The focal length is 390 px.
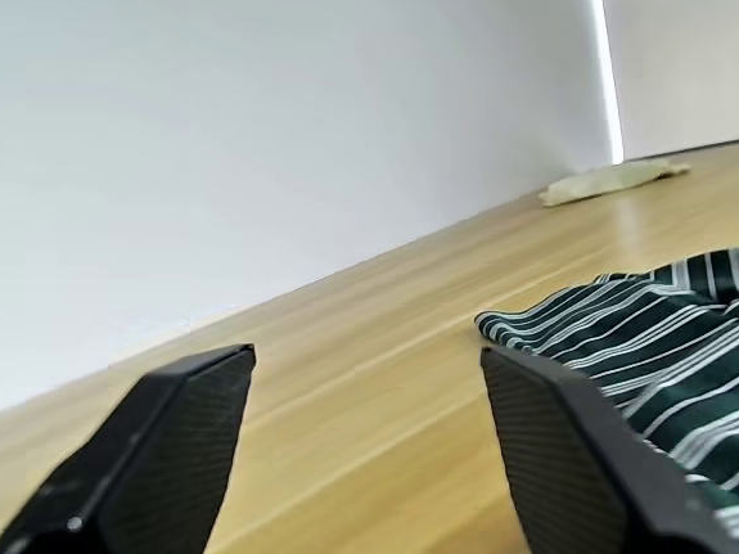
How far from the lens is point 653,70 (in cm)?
90.0

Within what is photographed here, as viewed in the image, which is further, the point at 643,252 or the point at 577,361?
the point at 643,252

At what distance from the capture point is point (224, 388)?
8.1cm

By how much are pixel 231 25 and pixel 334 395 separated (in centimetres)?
58.8

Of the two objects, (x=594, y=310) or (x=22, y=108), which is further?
(x=22, y=108)

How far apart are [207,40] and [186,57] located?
0.132ft

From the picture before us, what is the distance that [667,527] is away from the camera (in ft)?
0.143

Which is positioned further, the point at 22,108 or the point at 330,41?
the point at 330,41

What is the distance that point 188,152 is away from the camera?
23.37 inches

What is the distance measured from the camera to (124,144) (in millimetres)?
557

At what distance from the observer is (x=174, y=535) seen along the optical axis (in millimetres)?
61

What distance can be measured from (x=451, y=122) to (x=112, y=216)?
0.622 m

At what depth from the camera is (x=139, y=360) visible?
549mm

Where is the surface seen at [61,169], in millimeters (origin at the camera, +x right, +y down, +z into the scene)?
(-417, -145, 528)

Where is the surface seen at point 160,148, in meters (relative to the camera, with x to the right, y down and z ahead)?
(-0.305, -0.186, 0.577)

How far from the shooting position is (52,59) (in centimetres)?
51.7

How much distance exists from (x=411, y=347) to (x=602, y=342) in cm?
14.4

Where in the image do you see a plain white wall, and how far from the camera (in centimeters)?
(265, 143), 64.2 centimeters
